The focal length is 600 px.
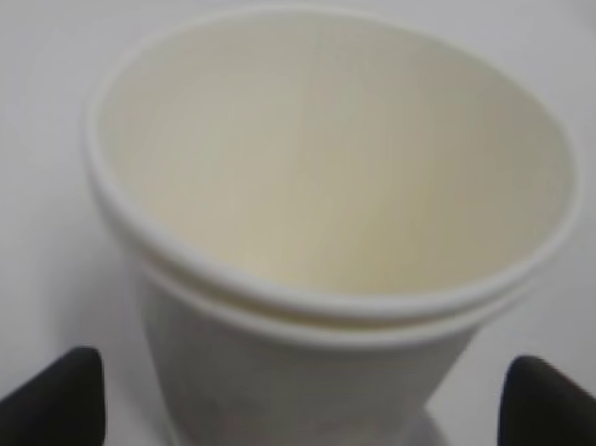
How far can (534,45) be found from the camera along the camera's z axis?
32.2 cm

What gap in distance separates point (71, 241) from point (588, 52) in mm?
284

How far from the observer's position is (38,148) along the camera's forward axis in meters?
0.21

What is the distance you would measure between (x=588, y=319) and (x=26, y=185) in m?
0.18

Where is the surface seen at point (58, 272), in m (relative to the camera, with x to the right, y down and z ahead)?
(-0.069, 0.014, 0.174)

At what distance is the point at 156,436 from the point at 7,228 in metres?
0.08

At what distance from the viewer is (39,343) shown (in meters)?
0.16

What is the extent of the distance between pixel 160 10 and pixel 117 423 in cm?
21.5

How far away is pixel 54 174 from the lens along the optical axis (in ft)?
0.67

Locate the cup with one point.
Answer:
(323, 266)

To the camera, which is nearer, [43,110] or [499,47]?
[43,110]

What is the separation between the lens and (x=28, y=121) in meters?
0.22

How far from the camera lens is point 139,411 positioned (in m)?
0.15

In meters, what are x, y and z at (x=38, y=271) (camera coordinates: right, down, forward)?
(-0.074, 0.014, 0.173)

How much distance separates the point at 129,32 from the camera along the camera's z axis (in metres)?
0.28

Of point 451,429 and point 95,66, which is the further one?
point 95,66

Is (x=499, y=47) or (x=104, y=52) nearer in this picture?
(x=104, y=52)

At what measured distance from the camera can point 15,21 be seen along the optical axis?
0.27m
